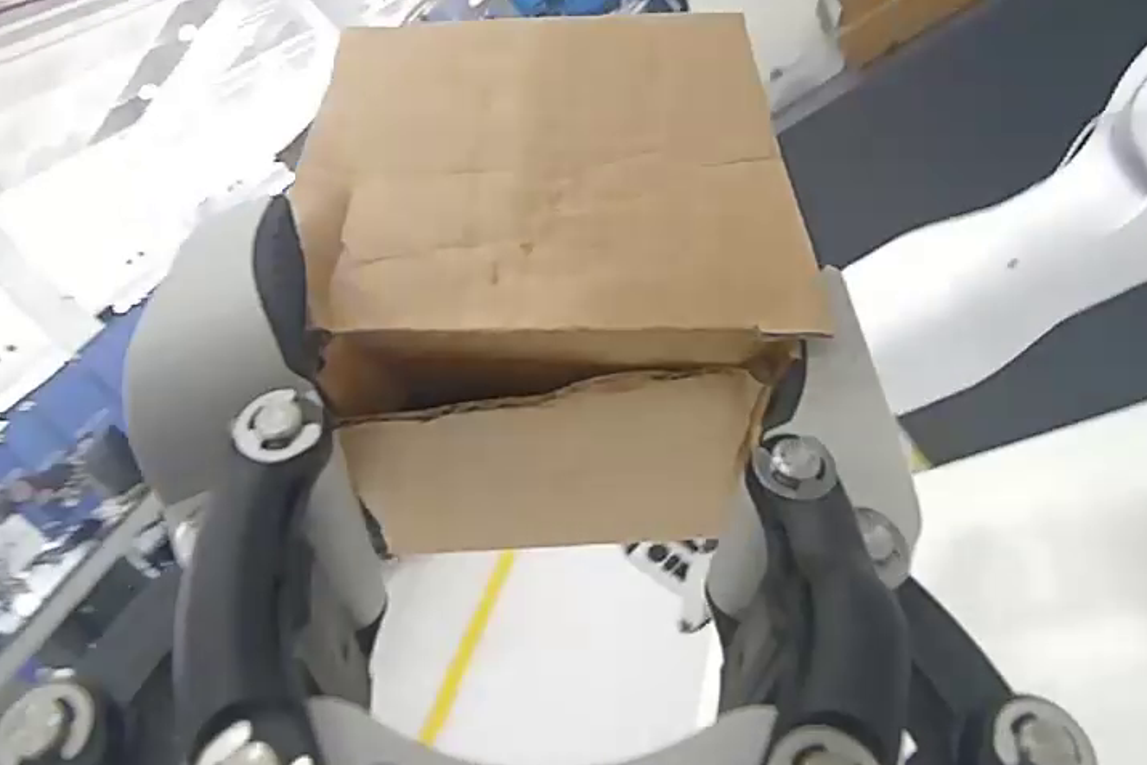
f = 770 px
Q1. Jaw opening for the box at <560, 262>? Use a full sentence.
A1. The breadth of the box at <560, 262> is about 7.2 cm.

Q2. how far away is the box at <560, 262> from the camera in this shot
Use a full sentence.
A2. The distance between the lens and the box at <560, 262> is 11.1 cm.

